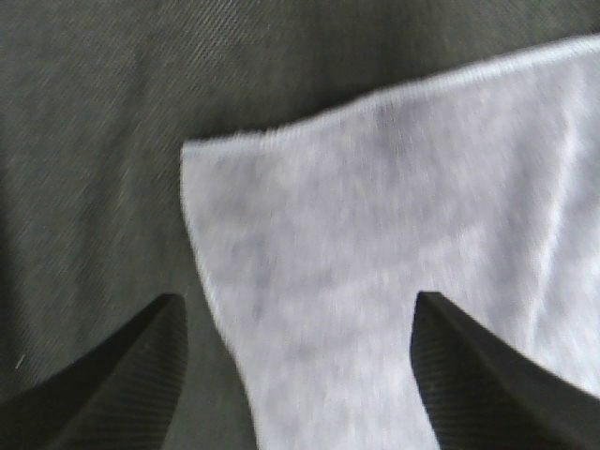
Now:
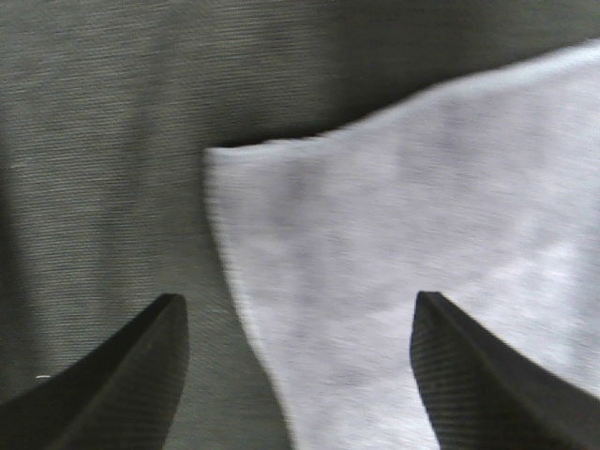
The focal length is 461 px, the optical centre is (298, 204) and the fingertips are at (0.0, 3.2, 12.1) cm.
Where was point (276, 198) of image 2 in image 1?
[239, 187]
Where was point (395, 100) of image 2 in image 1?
[338, 103]
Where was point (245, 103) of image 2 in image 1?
[214, 102]
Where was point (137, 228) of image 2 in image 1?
[115, 219]
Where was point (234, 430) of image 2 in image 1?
[199, 409]
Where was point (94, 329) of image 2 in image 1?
[71, 314]
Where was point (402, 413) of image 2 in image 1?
[347, 385]
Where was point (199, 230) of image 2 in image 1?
[172, 218]
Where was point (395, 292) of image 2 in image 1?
[338, 273]
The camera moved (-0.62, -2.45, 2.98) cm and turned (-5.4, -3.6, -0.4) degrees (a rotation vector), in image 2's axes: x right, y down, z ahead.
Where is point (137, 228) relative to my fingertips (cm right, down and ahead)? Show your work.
Same point in image 1: (115, 219)
Lens distortion: small
With the camera's turn undone = (115, 219) rotated by (5.4, 3.6, 0.4) degrees = (148, 174)
Disparity in y = 174 - 228 = -54 px
Pixels from centre = 174 - 204 = -30 px
Depth = (focal length * move down - pixels from centre * move ahead) / disparity = (461 * (-2.45) - (-30) * 2.98) / (-54) = (-1129.45 - (-89.4)) / (-54) = -1040.05 / (-54) = 19.3 cm
Right of the camera = (x - centre x) * depth / focal length = (137 - 298) * 19.3 / 461 = -6.7 cm
Down from the camera = (y - centre y) * depth / focal length = (228 - 204) * 19.3 / 461 = 1.0 cm
Offset = (right, down, depth) - fingertips = (-6.7, 1.0, 19.3) - (0.0, 3.2, 12.1) = (-6.7, -2.2, 7.2) cm
If I closed now, would that point be between the fingertips? no
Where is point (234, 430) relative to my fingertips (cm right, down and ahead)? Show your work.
Same point in image 1: (199, 409)
Lens distortion: small
With the camera's turn undone = (199, 409) rotated by (5.4, 3.6, 0.4) degrees = (231, 356)
Disparity in y = 356 - 430 = -74 px
Pixels from centre = 356 - 204 = 152 px
Depth = (focal length * move down - pixels from centre * move ahead) / disparity = (461 * (-2.45) - 152 * 2.98) / (-74) = (-1129.45 - 452.96) / (-74) = -1582.41 / (-74) = 21.4 cm
Right of the camera = (x - centre x) * depth / focal length = (234 - 298) * 21.4 / 461 = -3.0 cm
Down from the camera = (y - centre y) * depth / focal length = (430 - 204) * 21.4 / 461 = 10.5 cm
Offset = (right, down, depth) - fingertips = (-3.0, 10.5, 21.4) - (0.0, 3.2, 12.1) = (-3.0, 7.3, 9.3) cm
If I closed now, would that point be between the fingertips? no
